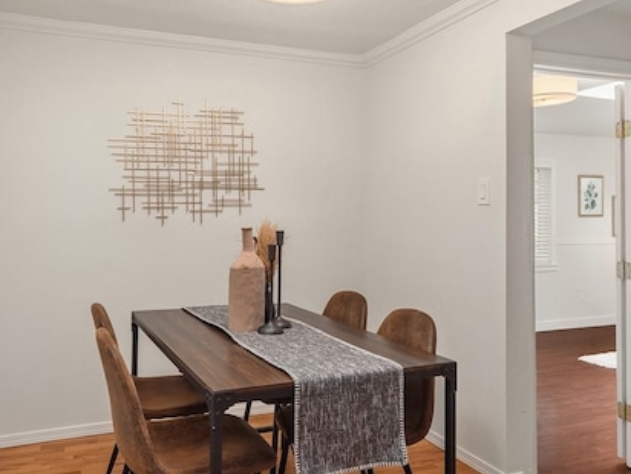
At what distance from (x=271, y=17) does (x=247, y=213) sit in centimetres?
117

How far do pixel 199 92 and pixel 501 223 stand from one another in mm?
1990

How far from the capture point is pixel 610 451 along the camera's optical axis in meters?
3.50

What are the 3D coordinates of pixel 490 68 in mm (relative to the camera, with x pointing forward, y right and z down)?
(2993, 852, -815)

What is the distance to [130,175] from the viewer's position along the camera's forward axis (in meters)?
3.57

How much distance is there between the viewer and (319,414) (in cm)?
172

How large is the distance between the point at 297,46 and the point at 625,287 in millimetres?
2435

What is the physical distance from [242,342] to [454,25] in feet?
6.90

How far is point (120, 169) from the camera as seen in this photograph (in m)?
3.55

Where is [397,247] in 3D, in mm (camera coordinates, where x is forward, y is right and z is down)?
(3790, 515, 72)

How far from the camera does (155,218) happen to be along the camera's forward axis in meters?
3.63

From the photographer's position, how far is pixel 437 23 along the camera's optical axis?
335 cm

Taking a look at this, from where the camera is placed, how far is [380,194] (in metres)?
3.99

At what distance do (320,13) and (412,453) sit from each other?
2.45 meters

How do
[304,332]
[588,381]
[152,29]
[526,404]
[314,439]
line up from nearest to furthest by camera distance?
[314,439], [304,332], [526,404], [152,29], [588,381]

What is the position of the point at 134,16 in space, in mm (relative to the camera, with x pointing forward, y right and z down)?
(3317, -983, -1188)

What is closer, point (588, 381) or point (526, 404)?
point (526, 404)

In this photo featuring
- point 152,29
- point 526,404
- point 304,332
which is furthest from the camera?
point 152,29

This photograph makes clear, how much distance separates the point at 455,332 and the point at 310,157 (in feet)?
5.08

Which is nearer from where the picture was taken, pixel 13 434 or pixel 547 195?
pixel 13 434

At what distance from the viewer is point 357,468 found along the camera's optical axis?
178cm

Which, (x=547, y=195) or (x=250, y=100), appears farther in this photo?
(x=547, y=195)

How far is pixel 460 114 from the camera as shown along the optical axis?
10.5ft
